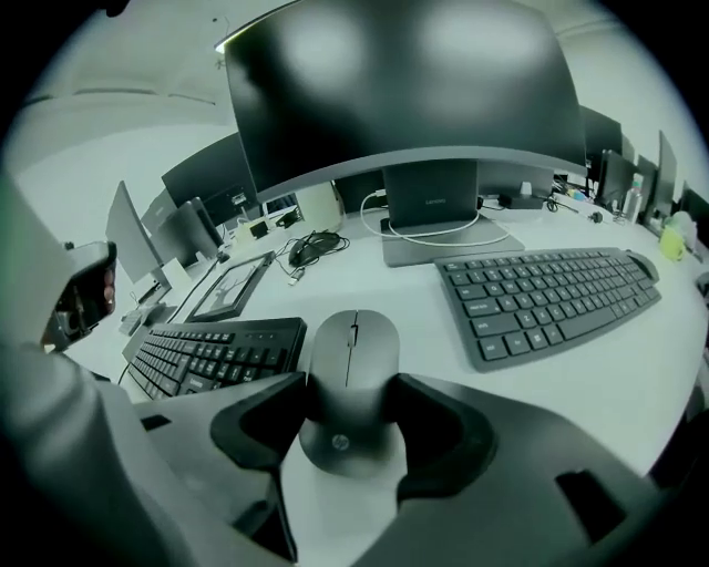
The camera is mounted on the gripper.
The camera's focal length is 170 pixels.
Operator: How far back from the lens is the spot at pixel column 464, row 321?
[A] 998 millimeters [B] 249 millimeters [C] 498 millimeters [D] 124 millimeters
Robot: [D] 124 millimeters
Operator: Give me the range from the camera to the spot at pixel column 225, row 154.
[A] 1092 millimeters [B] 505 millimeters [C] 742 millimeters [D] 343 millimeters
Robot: [B] 505 millimeters
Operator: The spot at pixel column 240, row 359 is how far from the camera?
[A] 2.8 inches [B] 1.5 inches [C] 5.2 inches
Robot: [C] 5.2 inches
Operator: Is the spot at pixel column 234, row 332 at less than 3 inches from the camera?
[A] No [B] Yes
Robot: [A] No
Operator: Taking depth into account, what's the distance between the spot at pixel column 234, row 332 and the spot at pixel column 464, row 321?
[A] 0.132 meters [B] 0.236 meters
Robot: [B] 0.236 meters
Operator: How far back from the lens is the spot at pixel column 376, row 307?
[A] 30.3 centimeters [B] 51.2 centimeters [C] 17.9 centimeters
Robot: [C] 17.9 centimeters
